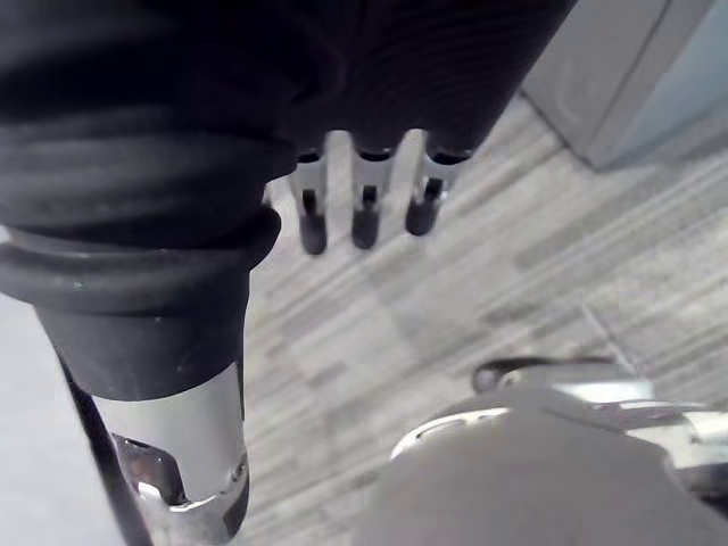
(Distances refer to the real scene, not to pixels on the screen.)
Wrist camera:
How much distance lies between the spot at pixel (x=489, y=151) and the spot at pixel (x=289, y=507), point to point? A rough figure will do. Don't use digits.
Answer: Seventy-three centimetres
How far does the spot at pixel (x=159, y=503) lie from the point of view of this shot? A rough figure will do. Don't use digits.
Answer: Seven centimetres
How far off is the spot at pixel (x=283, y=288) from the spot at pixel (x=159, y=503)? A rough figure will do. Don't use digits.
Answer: Sixty-two centimetres
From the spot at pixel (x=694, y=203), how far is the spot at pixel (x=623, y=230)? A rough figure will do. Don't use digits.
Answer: Nine centimetres
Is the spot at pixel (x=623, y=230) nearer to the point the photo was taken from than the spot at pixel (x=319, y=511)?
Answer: Yes
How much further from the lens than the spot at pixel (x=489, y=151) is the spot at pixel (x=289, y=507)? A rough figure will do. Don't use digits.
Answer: Eleven centimetres
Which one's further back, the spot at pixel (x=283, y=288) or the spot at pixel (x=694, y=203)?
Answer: The spot at pixel (x=283, y=288)
